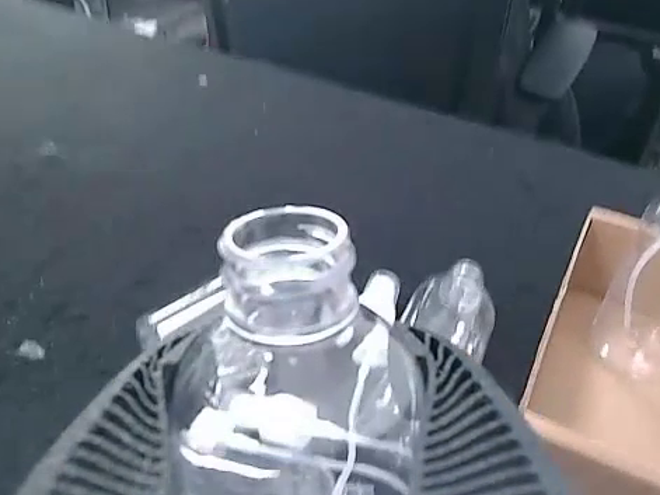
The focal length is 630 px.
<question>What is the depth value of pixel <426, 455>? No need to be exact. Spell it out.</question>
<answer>Four inches</answer>
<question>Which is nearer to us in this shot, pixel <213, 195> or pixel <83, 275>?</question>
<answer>Pixel <83, 275></answer>
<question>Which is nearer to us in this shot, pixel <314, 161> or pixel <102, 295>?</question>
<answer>Pixel <102, 295></answer>
